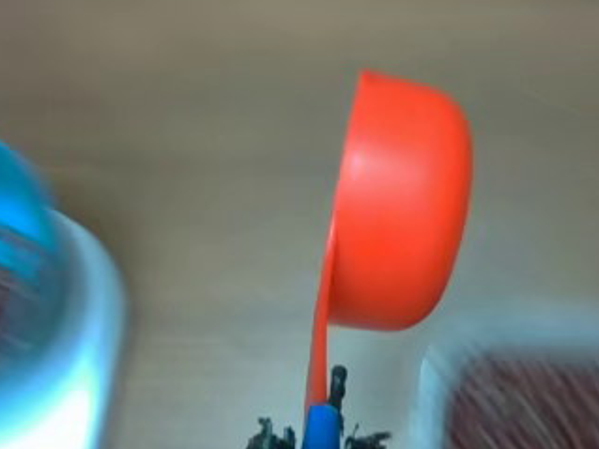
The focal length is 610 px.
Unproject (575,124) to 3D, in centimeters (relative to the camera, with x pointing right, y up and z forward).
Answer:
(18.5, 6.7, 40.0)

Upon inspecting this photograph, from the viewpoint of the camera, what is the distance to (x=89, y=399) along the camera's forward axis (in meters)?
0.351

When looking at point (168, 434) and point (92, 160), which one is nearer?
point (168, 434)

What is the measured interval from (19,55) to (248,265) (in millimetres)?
263

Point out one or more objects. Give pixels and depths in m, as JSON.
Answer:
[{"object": "scoop", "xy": [400, 201], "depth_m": 0.129}]

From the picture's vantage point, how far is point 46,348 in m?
0.312

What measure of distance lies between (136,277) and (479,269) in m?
0.219

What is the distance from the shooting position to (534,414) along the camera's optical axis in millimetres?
297

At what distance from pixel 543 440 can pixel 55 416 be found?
265mm

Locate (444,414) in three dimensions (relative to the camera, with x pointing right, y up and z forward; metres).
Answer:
(0.072, -0.094, 0.294)

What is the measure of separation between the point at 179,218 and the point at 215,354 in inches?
3.80

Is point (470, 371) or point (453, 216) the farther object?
point (470, 371)

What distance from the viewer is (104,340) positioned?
14.22 inches

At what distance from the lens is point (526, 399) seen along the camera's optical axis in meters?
0.299

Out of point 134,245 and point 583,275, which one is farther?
point 134,245

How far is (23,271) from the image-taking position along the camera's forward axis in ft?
1.202

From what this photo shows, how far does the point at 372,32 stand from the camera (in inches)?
17.78

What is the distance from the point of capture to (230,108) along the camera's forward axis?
0.444 metres
